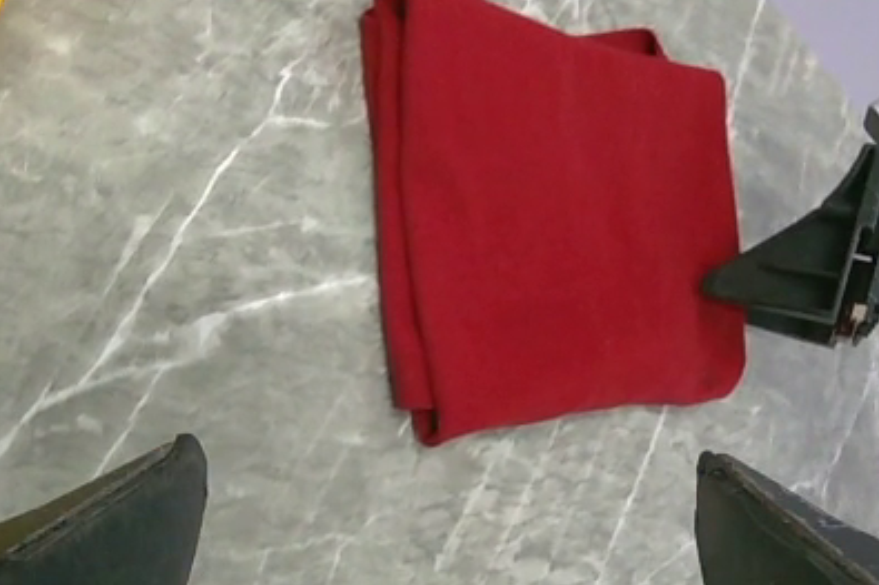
to reach the cloth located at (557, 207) do the jaws go right?
yes
How far should the end effector advance along its axis to be level with the cloth in cm?
about 26.9 cm
